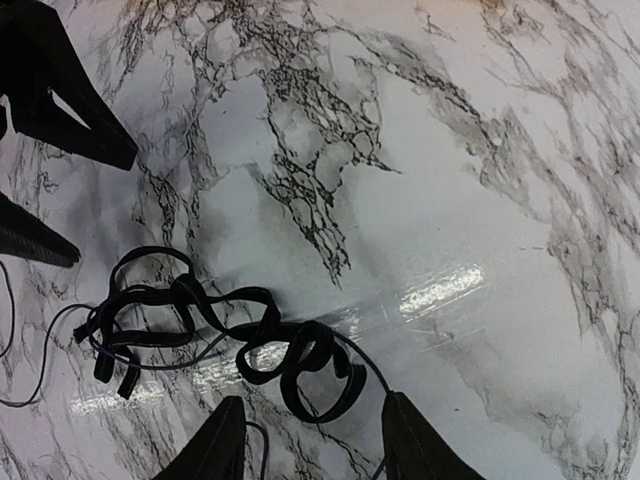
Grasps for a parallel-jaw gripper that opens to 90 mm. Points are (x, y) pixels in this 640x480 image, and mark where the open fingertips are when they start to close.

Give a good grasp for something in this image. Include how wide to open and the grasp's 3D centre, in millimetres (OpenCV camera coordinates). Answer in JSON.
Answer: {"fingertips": [[186, 256], [189, 377]], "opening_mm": 59, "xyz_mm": [-60, 38, 155]}

